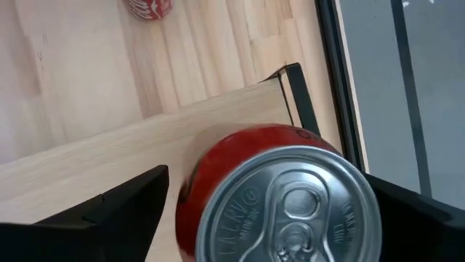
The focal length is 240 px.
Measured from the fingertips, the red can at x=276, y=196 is 3.8 cm away.
